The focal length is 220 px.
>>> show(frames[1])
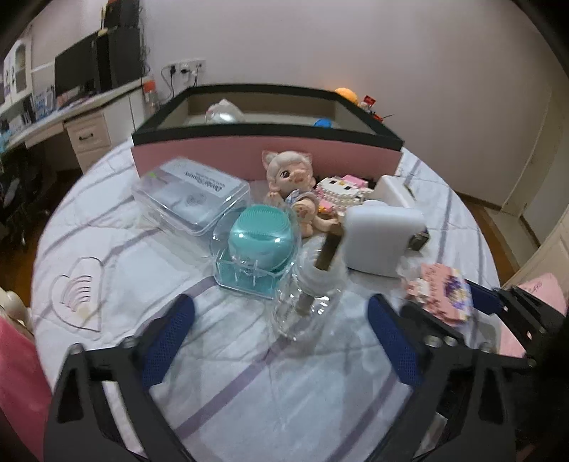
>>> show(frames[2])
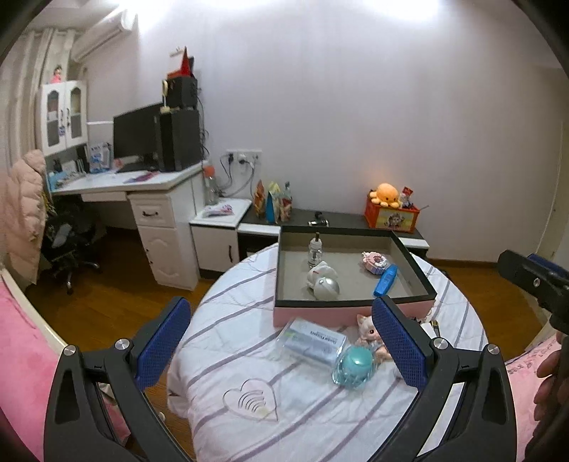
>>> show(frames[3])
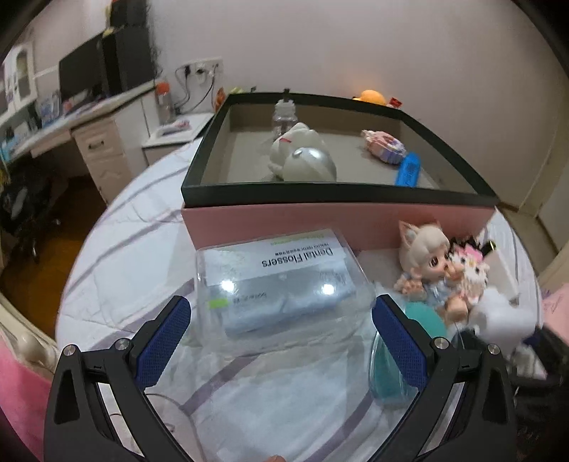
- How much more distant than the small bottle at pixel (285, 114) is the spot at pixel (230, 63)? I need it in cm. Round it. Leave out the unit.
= 69
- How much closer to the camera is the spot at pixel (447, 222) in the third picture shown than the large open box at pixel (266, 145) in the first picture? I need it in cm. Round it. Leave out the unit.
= 4
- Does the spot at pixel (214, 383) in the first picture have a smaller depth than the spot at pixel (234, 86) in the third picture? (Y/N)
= Y
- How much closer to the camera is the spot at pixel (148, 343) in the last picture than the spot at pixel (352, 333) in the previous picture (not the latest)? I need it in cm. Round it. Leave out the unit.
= 24
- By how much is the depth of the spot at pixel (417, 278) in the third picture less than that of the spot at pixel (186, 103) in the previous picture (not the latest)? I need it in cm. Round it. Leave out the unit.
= 93
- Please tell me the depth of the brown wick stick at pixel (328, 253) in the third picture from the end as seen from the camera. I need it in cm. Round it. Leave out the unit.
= 8
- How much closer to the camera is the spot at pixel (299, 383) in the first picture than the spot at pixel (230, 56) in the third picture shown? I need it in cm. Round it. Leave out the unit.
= 79
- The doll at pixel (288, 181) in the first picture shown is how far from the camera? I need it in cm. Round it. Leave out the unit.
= 17
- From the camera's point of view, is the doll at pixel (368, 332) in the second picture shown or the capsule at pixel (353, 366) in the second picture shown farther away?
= doll
